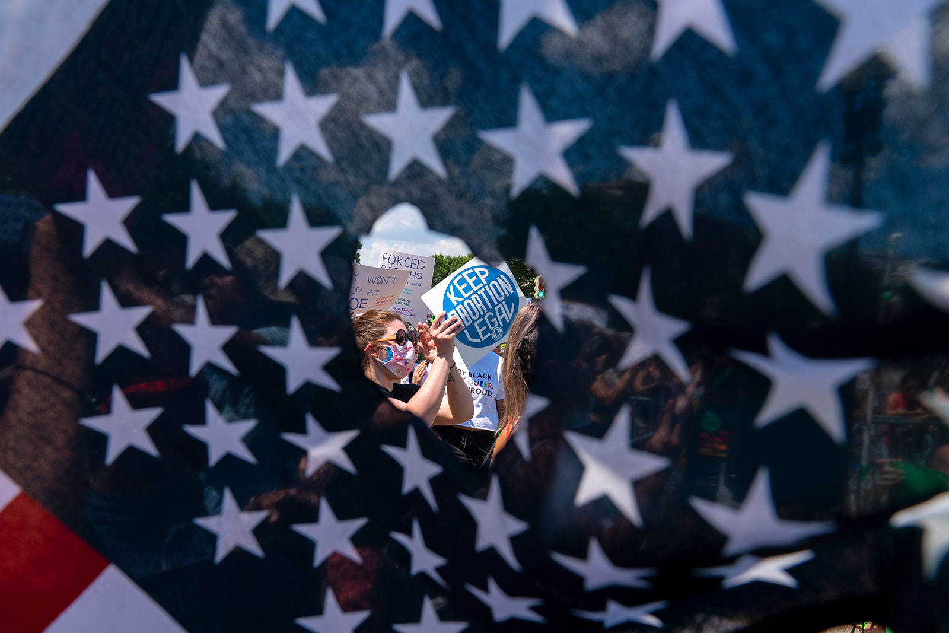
Question: 100 centimetres: is the protest sign at pixel (478, 305) wider than that?
Answer: no

Question: Work out whether the person with long brown hair at pixel (518, 370) or the protest sign at pixel (478, 305) is the more distant one.
Answer: the protest sign

